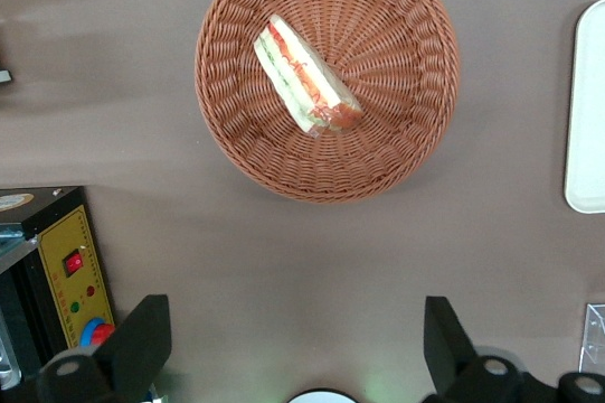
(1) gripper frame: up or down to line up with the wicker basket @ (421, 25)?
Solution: You'd move up.
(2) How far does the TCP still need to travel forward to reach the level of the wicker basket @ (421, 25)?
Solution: Estimated 34.5 cm.
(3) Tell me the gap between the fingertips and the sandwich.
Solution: The gap is 30.3 cm.
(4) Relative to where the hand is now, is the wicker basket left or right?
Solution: From what I can see, right.
